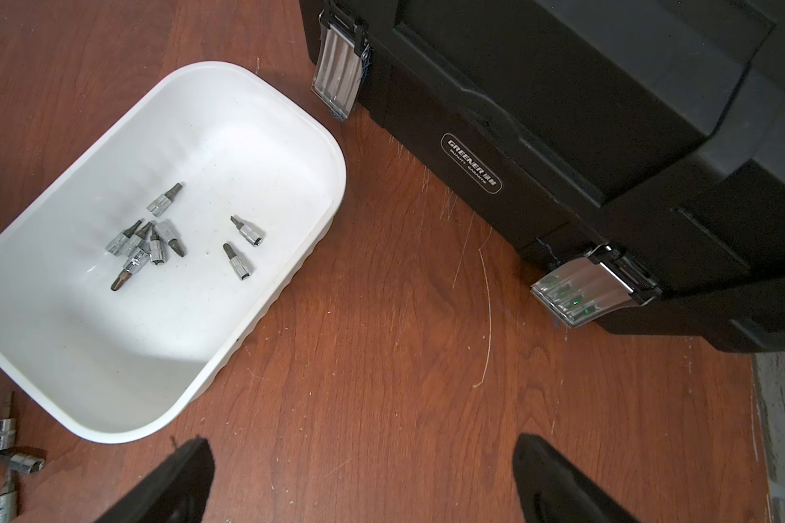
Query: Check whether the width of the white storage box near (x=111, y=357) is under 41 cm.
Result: yes
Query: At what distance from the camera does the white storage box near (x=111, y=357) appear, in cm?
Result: Somewhere near 25.4 cm.
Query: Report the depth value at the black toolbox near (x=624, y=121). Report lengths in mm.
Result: It's roughly 153 mm from the lens.
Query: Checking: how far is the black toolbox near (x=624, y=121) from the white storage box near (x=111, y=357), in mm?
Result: It comes to 363 mm.
